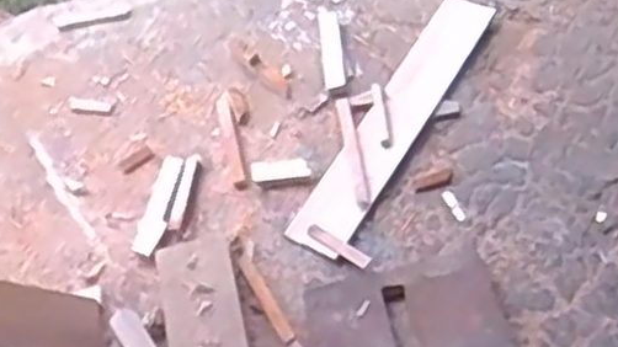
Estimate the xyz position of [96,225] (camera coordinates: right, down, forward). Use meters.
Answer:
(-0.374, 0.092, 1.650)

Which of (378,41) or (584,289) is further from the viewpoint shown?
(378,41)

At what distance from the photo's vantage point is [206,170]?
1.665 metres

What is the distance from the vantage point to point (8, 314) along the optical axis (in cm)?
139.8

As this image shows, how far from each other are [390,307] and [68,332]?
51.3 cm

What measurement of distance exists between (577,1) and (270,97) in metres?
0.648

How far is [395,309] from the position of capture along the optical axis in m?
1.494

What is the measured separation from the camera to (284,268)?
5.128 ft

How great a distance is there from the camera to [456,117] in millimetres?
1670

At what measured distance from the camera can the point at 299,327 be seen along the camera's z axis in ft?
4.886

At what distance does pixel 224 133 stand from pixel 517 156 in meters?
0.539

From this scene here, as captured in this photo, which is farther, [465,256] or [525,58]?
[525,58]

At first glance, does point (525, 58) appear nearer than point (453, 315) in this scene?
No

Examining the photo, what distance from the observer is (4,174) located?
1700 millimetres

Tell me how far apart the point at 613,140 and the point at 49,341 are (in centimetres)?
101.1

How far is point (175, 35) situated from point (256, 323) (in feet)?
2.047

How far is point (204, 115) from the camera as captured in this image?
171.8 centimetres

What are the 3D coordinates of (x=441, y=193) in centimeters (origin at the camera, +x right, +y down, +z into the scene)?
(23.7, 3.6, 161.2)

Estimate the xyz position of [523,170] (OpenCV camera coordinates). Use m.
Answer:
(0.387, -0.005, 1.613)

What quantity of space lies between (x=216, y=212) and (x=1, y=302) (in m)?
0.389

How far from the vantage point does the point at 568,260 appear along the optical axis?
1.529 meters
